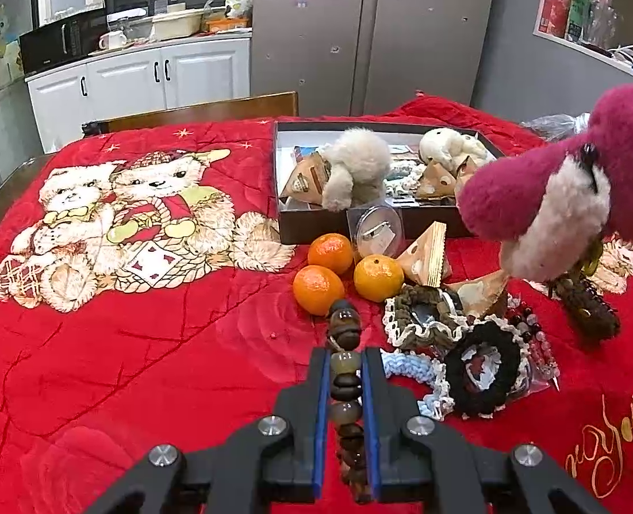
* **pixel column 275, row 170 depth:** 353 millimetres.
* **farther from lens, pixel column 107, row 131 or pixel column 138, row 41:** Pixel column 138, row 41.
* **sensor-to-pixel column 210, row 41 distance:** 1386 millimetres.
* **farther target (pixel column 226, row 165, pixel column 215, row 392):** Pixel column 226, row 165.
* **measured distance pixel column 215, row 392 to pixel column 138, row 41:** 1926 millimetres.
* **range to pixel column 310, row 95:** 1248 millimetres.
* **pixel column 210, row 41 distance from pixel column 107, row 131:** 1110 millimetres.
